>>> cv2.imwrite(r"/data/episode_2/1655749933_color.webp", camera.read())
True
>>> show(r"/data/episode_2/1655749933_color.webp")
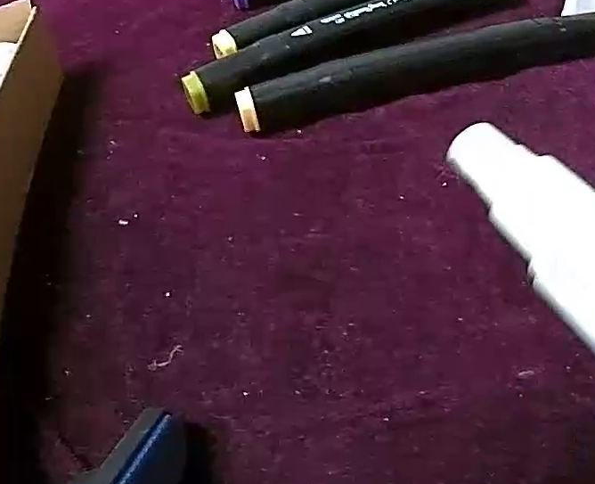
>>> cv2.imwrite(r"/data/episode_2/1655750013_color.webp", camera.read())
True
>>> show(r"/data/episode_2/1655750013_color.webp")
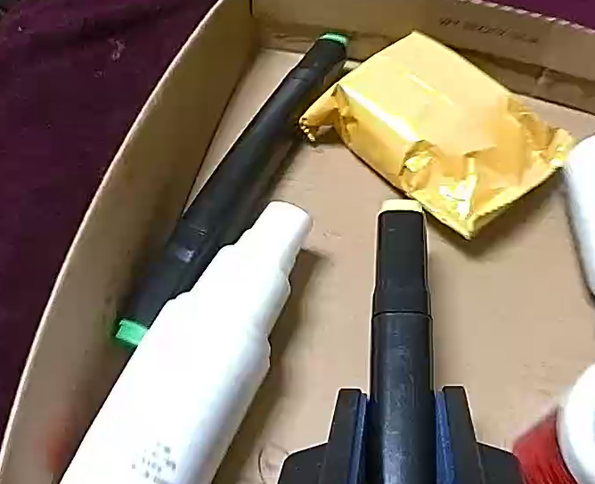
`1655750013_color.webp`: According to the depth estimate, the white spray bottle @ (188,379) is 11 cm from the camera.
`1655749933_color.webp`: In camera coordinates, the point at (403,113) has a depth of 17 cm.
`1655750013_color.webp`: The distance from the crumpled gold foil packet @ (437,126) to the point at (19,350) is 14 cm.
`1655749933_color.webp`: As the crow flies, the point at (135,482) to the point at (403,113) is 13 cm.
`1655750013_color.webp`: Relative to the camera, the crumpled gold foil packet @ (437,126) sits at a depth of 17 cm.
